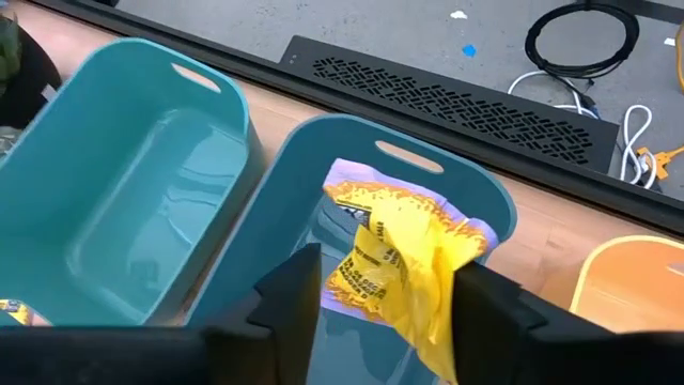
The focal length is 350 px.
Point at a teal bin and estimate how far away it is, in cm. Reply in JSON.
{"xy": [131, 169], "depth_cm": 31.3}
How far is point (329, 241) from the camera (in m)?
0.273
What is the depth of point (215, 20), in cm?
142.4
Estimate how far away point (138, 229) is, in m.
0.296
